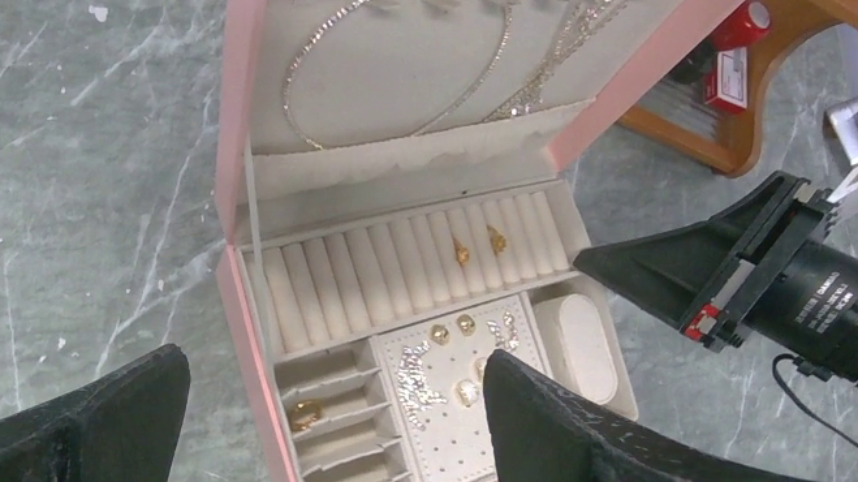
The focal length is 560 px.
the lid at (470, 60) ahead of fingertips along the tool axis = 162 mm.
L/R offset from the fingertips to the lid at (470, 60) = 56 mm to the right.
